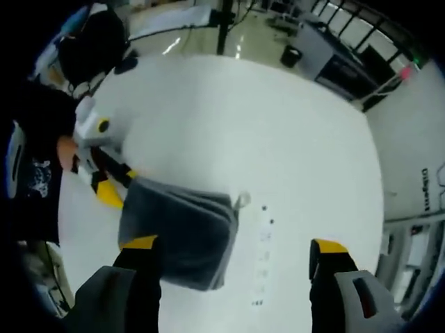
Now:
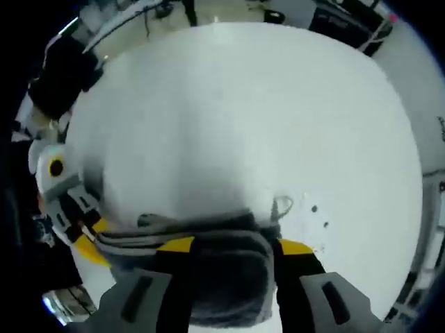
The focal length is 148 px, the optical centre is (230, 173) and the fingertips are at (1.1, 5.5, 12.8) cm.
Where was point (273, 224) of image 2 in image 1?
[236, 209]
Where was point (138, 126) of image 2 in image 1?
[156, 118]
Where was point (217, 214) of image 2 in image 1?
[199, 192]
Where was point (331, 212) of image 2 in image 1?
[281, 216]
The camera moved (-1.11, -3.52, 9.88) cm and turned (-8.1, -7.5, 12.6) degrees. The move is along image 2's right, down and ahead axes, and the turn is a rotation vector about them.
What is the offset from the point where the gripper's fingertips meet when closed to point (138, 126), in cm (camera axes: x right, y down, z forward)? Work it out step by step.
In image 1: (156, 118)
Lens distortion: large, but it mostly cancels out here
Corrected for the turn = (156, 118) rotated by (8.1, 7.5, -12.6) degrees = (163, 113)
Shift in x = 163 - 138 = 25 px
Pixels from centre = 163 - 230 = -67 px
Depth = (focal length × move right - pixels from centre × move ahead) / shift = (148 × (-1.11) - (-67) × 9.88) / 25 = (-164.28 - (-661.96)) / 25 = 497.68 / 25 = 19.9 cm
Right of the camera ≈ -15.1 cm
Down from the camera ≈ -7.7 cm
From the fingertips = (right, down, depth) - fingertips = (-15.1, -7.7, 19.9) - (1.1, 5.5, 12.8) = (-16.2, -13.2, 7.1) cm
If I closed now, would that point be between the fingertips? no
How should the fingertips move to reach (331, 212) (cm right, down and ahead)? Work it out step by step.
In image 1: (281, 216)
Lens distortion: too large to triangulate
Estimated depth ≈ 17.8 cm
Right of the camera ≈ 14.9 cm
Down from the camera ≈ 5.9 cm
From the fingertips = (right, down, depth) - fingertips = (14.9, 5.9, 17.8) - (1.1, 5.5, 12.8) = (13.8, 0.4, 5.0) cm
If I closed now, would that point be between the fingertips? no
